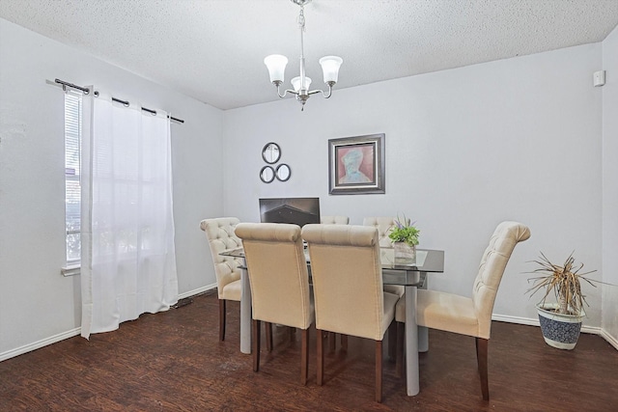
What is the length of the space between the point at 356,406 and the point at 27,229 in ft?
8.92

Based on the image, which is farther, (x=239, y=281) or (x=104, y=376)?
(x=239, y=281)

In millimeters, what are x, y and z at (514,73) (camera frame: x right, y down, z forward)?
(1916, -1236, 2971)

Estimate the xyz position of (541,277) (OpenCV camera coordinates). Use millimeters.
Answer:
(2136, 657, 2926)

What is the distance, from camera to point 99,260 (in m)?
2.84

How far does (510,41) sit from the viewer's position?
2.67 metres

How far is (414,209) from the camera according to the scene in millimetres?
3387

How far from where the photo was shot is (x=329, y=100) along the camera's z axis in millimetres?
3826

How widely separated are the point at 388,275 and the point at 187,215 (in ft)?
9.16

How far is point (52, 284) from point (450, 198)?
3677 mm

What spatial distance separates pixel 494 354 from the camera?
237cm

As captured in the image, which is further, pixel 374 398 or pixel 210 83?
pixel 210 83

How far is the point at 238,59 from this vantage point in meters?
2.96

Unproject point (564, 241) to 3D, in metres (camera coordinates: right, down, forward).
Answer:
(2.26, 0.32, 2.82)

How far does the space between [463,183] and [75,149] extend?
3620 mm

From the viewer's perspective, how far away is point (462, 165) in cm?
318

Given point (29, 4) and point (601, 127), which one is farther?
point (601, 127)

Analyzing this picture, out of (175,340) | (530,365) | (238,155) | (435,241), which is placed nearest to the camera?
(530,365)

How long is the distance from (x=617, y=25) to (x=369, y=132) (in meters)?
2.12

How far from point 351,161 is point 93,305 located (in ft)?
9.48

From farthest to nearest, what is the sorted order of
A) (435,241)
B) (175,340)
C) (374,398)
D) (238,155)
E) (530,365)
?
(238,155) → (435,241) → (175,340) → (530,365) → (374,398)

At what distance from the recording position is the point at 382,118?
354 centimetres

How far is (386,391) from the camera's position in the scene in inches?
75.5
